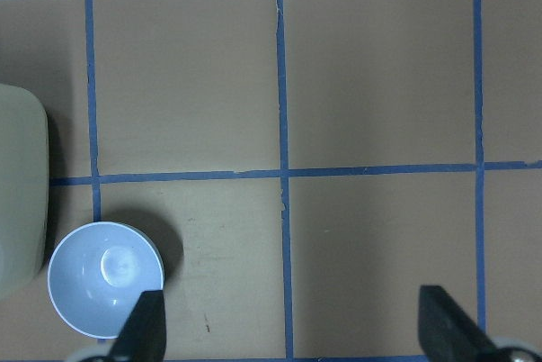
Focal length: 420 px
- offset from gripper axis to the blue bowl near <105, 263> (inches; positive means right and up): (-8, -5)
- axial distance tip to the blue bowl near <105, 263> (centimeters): 36
